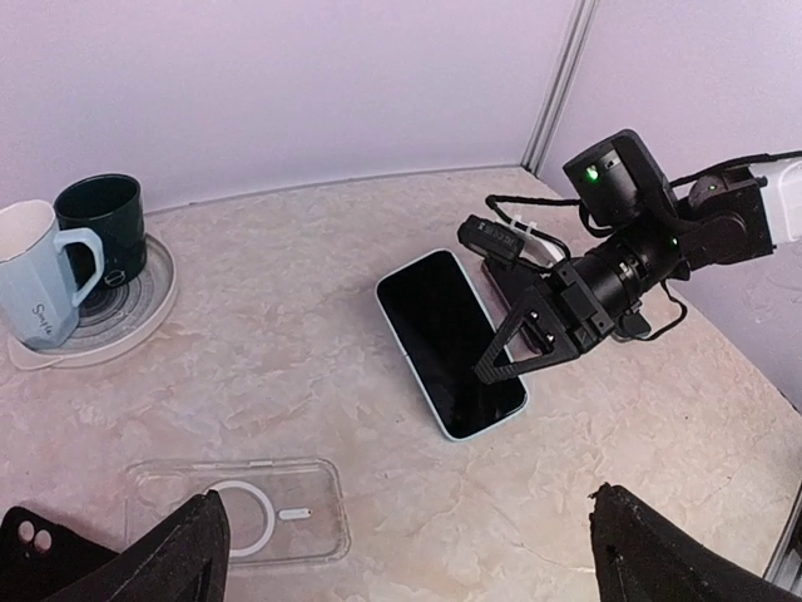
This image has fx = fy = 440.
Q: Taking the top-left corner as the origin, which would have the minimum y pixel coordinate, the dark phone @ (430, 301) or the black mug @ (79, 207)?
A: the black mug
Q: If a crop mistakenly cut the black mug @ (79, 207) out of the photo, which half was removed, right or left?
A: left
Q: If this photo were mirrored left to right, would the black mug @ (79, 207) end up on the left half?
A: no
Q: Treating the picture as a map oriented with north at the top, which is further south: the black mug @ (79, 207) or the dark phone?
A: the dark phone
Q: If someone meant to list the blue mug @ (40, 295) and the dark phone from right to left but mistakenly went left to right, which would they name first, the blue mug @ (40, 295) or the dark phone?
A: the blue mug
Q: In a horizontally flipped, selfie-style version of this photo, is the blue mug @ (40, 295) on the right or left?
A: right
